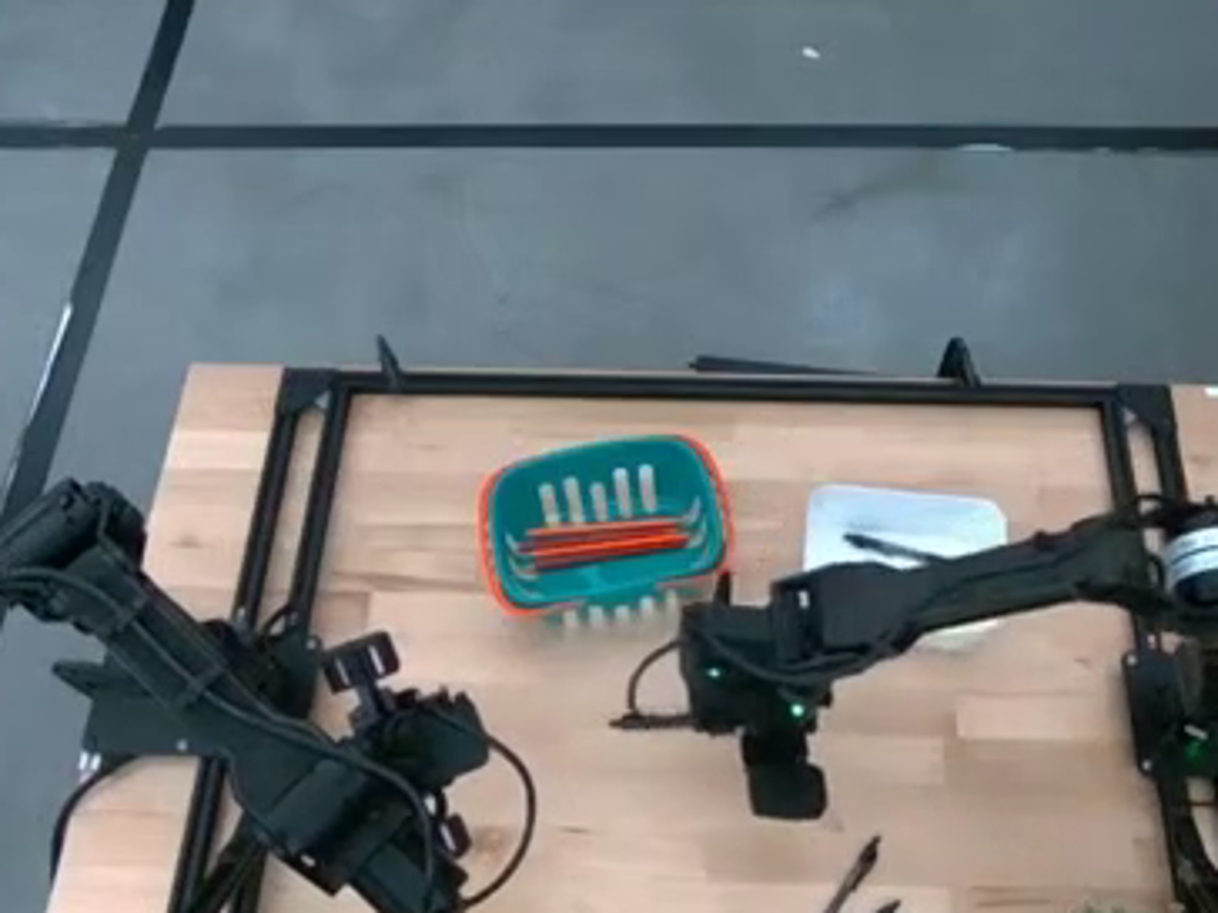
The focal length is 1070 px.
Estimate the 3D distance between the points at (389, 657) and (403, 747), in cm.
7.2
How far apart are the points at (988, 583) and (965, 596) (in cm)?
1.8
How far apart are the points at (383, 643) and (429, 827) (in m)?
0.142
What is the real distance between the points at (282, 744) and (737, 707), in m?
0.370
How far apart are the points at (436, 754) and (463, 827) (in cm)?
7.9
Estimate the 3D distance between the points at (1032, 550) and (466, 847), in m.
0.466
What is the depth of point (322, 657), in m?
0.789
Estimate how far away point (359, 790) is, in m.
0.631
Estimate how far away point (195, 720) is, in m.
0.625
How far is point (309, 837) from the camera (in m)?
0.619
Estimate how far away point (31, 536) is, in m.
0.671
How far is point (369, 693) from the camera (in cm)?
79.5
